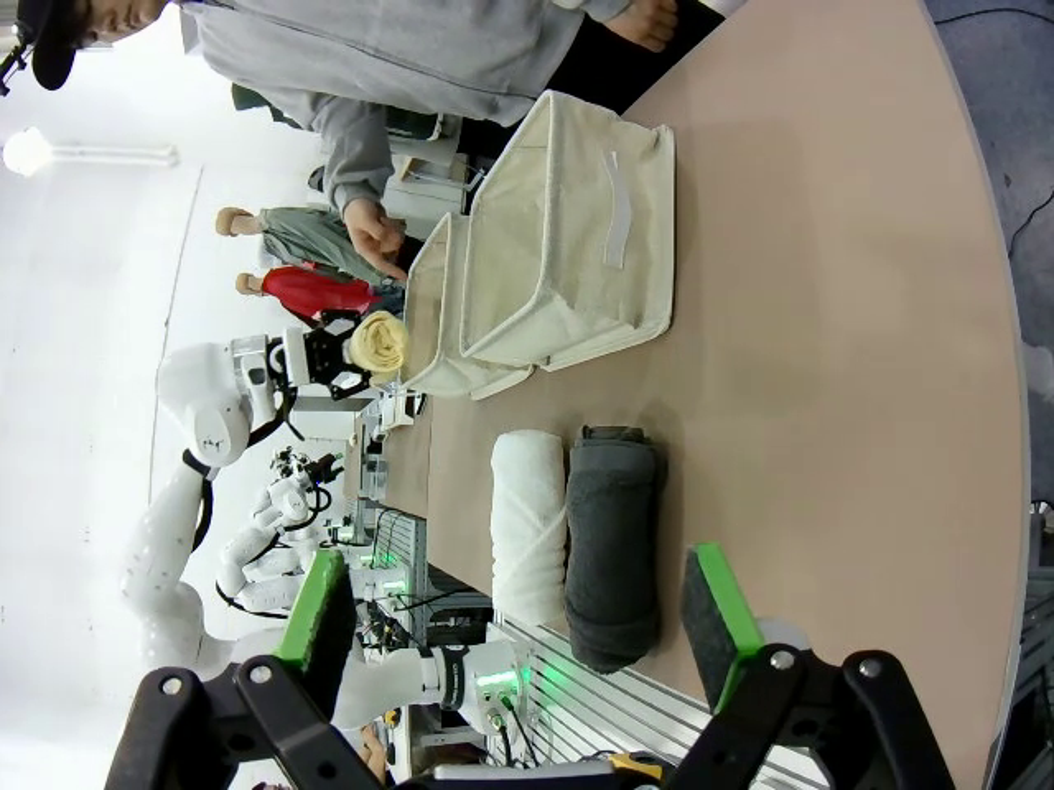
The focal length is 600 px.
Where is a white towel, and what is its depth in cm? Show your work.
Position in the image: (529, 514)
Edge pixels: (528, 432), (528, 622)
Size in pixels = 622 − 432 = 190 px
Physical size ≈ 21.1 cm
Distance from the camera = focal length × physical size / size in pixels = 600 × 21.1 / 190 = 66.6 cm
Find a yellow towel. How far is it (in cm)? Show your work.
Position in the image: (379, 344)
Edge pixels: (360, 367), (404, 324)
Size in pixels = √((404 − 360)² + (367 − 324)²) = 62 px
Physical size ≈ 8.8 cm
Distance from the camera = focal length × physical size / size in pixels = 600 × 8.8 / 62 = 85.2 cm
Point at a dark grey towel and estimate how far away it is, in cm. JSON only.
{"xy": [616, 468], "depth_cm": 48.5}
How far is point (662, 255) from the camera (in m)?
0.524
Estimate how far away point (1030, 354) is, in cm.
86.5
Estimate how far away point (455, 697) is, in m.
1.041
